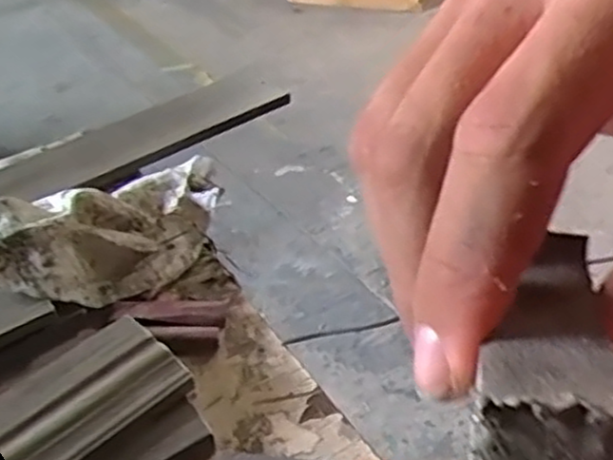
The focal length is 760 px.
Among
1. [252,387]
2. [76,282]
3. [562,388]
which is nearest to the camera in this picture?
[562,388]

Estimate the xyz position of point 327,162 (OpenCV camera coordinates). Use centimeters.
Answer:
(6.5, -21.0, 234.1)

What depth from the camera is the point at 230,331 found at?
586 mm

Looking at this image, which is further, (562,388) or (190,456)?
(190,456)

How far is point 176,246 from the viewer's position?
64.8 centimetres

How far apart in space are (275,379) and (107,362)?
11.7 cm

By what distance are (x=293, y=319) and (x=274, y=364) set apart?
129.6cm

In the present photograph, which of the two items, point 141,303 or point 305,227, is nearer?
point 141,303

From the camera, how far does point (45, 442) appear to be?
469 mm

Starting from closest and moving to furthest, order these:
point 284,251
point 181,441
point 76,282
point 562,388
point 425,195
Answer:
point 562,388 → point 425,195 → point 181,441 → point 76,282 → point 284,251

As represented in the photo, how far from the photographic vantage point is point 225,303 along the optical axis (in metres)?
0.595

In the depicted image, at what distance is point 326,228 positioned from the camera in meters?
2.101

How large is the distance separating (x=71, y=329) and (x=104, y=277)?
5.1cm

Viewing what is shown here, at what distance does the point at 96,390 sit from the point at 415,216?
401 mm

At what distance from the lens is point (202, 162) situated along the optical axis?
2.406ft

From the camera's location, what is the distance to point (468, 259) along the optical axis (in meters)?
0.126

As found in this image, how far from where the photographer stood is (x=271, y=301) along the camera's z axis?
187.8 centimetres

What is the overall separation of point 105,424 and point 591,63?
42.6 cm

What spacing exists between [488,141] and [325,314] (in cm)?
172.3

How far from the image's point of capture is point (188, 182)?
67.7 centimetres

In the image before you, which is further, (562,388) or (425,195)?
(425,195)

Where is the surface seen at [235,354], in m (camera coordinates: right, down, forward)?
(-0.054, 0.094, 0.576)

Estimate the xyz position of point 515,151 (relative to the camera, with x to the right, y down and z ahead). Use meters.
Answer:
(0.034, -0.013, 0.122)
